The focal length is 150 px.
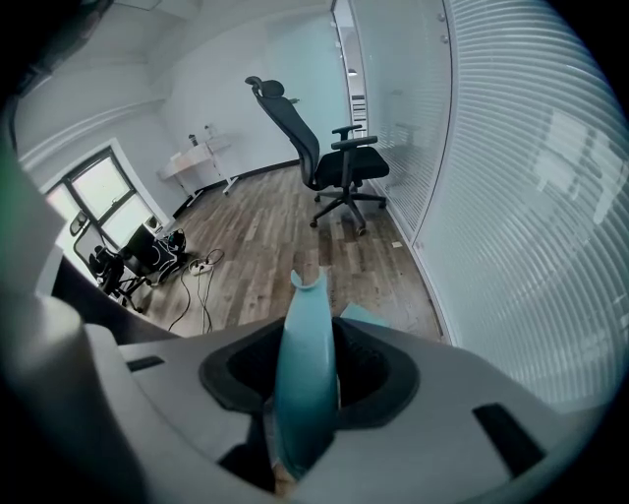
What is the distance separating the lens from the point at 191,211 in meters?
2.213

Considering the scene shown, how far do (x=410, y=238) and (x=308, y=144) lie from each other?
92.0 cm

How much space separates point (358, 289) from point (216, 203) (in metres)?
2.471

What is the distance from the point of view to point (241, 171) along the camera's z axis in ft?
8.275

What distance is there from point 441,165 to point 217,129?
311.2 centimetres

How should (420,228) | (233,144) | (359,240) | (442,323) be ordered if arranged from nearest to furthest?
(442,323) < (420,228) < (359,240) < (233,144)

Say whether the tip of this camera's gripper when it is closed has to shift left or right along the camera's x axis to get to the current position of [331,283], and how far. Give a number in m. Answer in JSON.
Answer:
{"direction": "right", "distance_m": 0.111}

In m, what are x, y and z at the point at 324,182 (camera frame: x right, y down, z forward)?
(0.067, -0.428, 0.922)

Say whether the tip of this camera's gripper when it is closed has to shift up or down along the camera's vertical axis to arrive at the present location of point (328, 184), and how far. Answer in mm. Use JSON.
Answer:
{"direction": "up", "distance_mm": 473}

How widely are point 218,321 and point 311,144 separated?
135.0 centimetres

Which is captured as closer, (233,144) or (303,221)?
(303,221)

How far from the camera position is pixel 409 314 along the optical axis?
0.654 metres

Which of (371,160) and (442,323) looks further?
(371,160)

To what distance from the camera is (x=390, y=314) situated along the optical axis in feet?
2.241

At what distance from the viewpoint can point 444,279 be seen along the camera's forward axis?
1.915ft

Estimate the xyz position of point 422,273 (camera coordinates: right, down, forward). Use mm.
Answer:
(643, 152, 762)

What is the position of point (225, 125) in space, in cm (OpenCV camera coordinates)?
(-150.3, -206.5, 183.8)

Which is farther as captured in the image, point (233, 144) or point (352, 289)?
point (233, 144)

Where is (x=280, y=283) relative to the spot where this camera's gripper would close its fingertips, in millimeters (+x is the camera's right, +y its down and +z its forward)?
(-218, 180, 842)

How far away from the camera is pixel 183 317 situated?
33.65 inches

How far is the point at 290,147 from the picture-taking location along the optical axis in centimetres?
227.0

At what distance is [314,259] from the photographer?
1028 millimetres

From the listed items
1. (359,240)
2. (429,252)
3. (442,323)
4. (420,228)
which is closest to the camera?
(442,323)

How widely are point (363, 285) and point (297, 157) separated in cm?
252.0

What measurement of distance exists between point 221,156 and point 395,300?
3.311 metres

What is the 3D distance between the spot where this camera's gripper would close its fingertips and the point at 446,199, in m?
0.771

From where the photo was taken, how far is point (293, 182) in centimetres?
199.3
